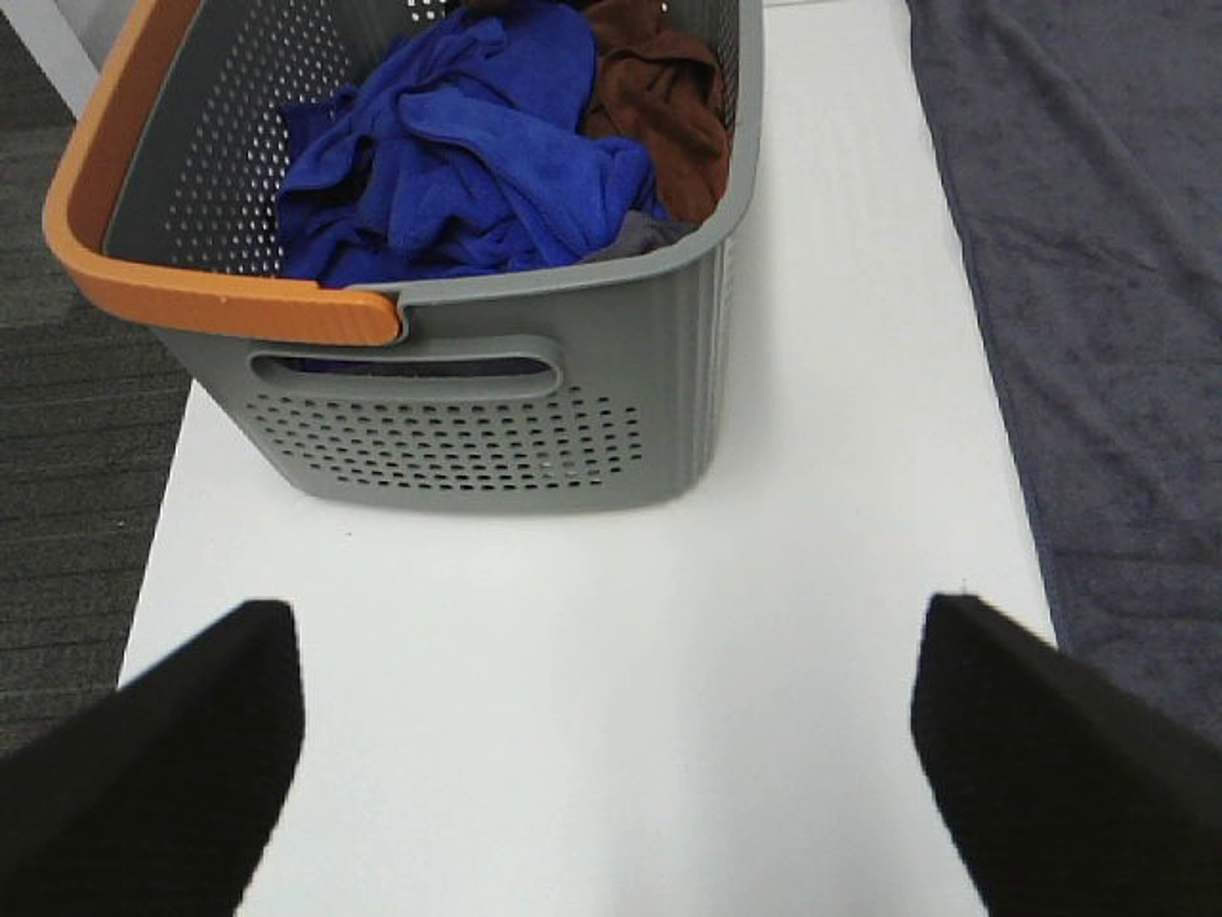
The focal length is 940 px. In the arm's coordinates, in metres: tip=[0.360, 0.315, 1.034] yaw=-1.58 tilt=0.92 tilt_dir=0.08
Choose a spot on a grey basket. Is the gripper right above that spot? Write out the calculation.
Grey basket: at (499, 409)
Going straight down, the gripper lands at: (672, 896)
Error right in the picture ≈ -0.063 m
Error up in the picture ≈ 0.168 m
Picture right, in the arm's axes = (cos(yaw), sin(yaw)) = (cos(-1.58), sin(-1.58)) = (-0.009, -1.000)
Picture up, in the arm's axes = (-sin(yaw), cos(yaw)) = (1.000, -0.009)
Move = error right × picture right + error up × picture up = -0.063 × (-0.009, -1.000) + 0.168 × (1.000, -0.009) = (0.169, 0.061) m
Goal = tip + move = (0.360, 0.315) + (0.169, 0.061) = (0.529, 0.376) m
Distance to move = √(0.169² + 0.061²) = 0.180 m
Lined up (within 0.02 m)? 0.180 ≥ 0.02, so no
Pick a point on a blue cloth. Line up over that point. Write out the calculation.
Blue cloth: at (461, 144)
Going straight down, the gripper lands at: (672, 896)
Error right in the picture ≈ -0.095 m
Error up in the picture ≈ 0.335 m
Picture right, in the arm's axes = (cos(yaw), sin(yaw)) = (cos(-1.58), sin(-1.58)) = (-0.009, -1.000)
Picture up, in the arm's axes = (-sin(yaw), cos(yaw)) = (1.000, -0.009)
Move = error right × picture right + error up × picture up = -0.095 × (-0.009, -1.000) + 0.335 × (1.000, -0.009) = (0.336, 0.092) m
Goal = tip + move = (0.360, 0.315) + (0.336, 0.092) = (0.696, 0.407) m
Distance to move = √(0.336² + 0.092²) = 0.348 m
Lined up before the move (within 0.02 m)? 0.348 ≥ 0.02, so no
